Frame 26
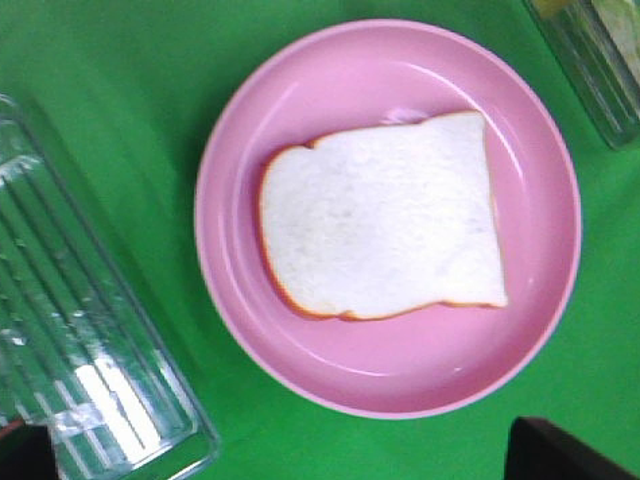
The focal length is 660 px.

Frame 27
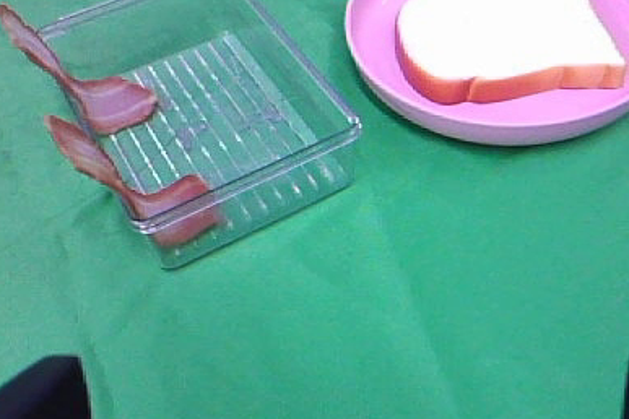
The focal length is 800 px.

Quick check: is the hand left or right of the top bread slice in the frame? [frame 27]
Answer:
Left
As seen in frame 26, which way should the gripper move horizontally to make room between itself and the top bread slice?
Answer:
Left
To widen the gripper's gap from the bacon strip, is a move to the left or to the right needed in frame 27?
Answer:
Right
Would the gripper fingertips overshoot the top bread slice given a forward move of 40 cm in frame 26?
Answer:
Yes
